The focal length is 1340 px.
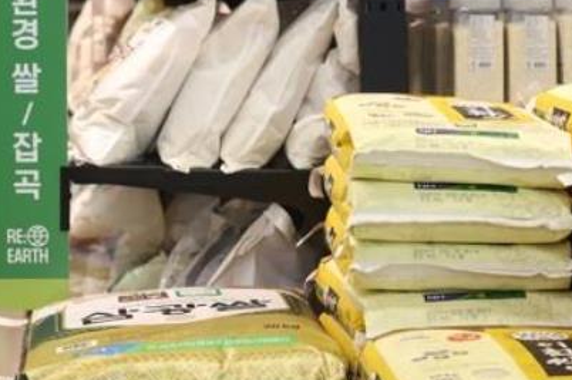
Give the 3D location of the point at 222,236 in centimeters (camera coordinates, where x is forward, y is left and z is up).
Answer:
(280, 13, -10)

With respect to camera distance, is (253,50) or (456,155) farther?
(253,50)

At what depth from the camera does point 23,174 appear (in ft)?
8.10

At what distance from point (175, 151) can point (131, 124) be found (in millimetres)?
103

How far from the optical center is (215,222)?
2.87 m

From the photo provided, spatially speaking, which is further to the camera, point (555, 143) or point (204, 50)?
point (204, 50)

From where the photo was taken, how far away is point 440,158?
1.81 m

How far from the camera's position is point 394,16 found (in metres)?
2.39

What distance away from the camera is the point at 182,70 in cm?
248

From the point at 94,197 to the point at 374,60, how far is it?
82cm

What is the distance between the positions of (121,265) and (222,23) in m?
0.77

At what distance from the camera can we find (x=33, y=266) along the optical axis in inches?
97.6

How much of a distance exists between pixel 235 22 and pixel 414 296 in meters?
0.83

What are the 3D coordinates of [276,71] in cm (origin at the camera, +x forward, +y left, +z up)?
(244, 2, 21)

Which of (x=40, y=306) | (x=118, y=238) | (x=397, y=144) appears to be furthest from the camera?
(x=118, y=238)

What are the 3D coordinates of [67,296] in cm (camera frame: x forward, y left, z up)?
(250, 41, -20)

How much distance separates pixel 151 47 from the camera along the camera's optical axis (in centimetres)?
247

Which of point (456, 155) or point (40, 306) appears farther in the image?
point (40, 306)

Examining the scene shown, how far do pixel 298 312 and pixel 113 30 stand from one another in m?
2.04

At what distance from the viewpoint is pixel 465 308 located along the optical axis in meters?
1.84

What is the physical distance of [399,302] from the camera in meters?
1.84

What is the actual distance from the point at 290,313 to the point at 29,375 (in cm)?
46

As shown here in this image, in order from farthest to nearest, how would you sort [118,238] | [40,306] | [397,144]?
[118,238] > [40,306] > [397,144]
